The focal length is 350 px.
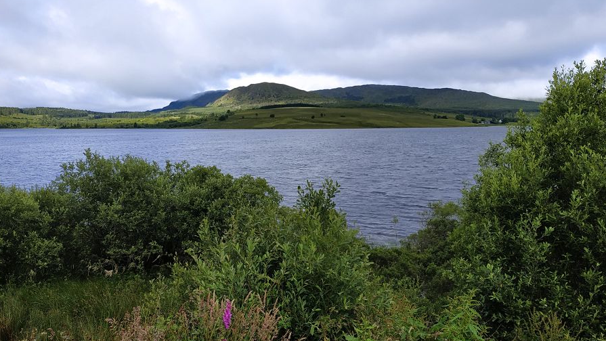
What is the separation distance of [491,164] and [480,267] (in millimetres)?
11984

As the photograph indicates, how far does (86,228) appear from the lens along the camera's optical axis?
40.5 ft

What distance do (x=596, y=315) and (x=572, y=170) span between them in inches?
114

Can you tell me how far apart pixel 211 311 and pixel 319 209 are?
12.5 ft

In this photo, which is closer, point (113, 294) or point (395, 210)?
point (113, 294)

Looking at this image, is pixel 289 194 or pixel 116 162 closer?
pixel 116 162

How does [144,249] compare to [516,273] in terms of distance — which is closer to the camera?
[516,273]

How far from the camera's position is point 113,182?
13270mm

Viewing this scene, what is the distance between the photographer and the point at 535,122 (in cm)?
914

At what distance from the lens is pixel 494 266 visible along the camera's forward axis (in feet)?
24.8

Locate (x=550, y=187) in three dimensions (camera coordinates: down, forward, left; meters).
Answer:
(0.39, 8.18, -5.54)

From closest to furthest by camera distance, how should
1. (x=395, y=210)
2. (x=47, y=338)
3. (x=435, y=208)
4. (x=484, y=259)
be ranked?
(x=47, y=338), (x=484, y=259), (x=435, y=208), (x=395, y=210)

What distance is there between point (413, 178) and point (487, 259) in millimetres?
46042

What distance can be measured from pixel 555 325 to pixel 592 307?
1355mm

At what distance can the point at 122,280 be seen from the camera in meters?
11.5

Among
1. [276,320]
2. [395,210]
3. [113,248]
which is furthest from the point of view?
[395,210]

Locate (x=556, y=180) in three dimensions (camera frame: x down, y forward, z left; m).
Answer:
(0.24, 8.50, -5.89)

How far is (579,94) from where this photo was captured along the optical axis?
9.11 meters

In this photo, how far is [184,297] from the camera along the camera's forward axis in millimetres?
6024

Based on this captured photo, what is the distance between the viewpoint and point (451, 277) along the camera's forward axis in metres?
8.43

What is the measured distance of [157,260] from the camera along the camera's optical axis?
1422 centimetres

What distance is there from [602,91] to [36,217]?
664 inches

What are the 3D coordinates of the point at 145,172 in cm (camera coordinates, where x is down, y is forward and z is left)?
(10, 1405, 643)
